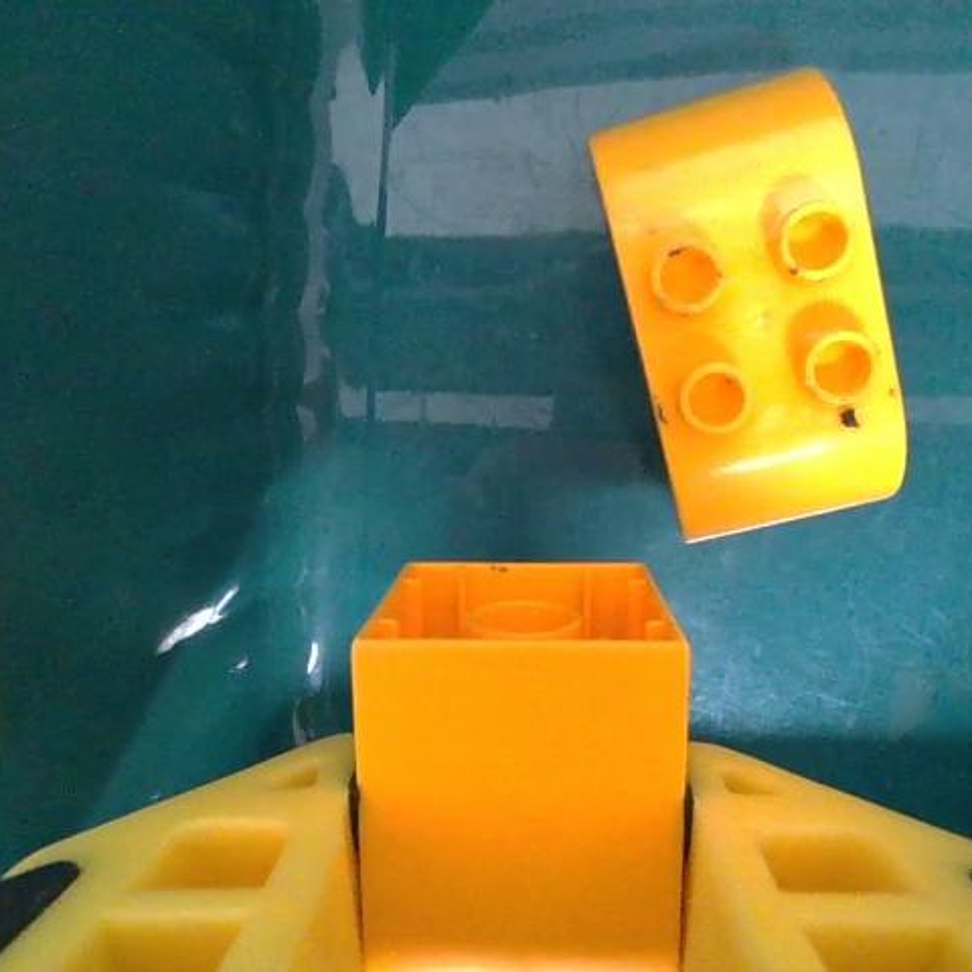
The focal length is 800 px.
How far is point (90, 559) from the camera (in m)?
0.091
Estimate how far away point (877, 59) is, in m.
0.113
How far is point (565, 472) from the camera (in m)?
0.132
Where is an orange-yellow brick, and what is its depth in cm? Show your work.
Position in the image: (521, 750)
Opposite edges: (357, 767), (687, 767)
Size in pixels = 687 − 357 = 330 px
Real size ≈ 3.1 cm
Distance from the camera = focal length × real size ÷ size in pixels = 800 × 3.1 ÷ 330 = 7.5 cm
